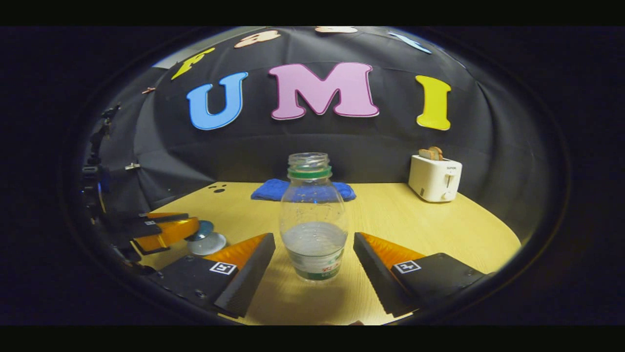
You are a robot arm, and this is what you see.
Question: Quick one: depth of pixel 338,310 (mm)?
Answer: Approximately 140mm

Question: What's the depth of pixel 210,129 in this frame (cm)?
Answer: Approximately 58.4cm

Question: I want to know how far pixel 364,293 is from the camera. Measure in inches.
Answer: Approximately 6.4in

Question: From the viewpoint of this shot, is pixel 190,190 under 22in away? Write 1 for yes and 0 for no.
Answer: 0

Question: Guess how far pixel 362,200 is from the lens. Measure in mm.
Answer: Approximately 469mm

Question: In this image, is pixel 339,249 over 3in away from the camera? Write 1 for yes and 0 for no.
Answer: 1

